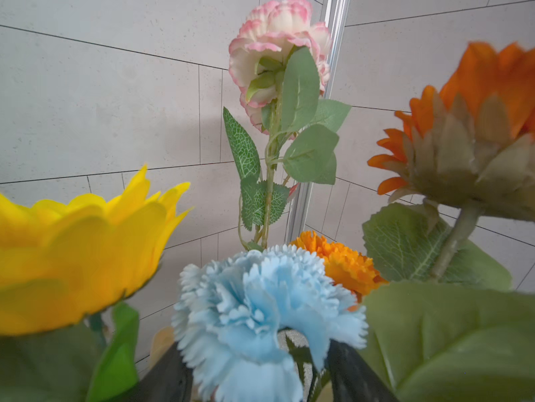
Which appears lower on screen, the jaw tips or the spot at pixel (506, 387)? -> The spot at pixel (506, 387)
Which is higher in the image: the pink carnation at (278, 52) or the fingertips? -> The pink carnation at (278, 52)
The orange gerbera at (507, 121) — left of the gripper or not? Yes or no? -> No
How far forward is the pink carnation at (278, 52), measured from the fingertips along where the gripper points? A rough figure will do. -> Around 4 inches
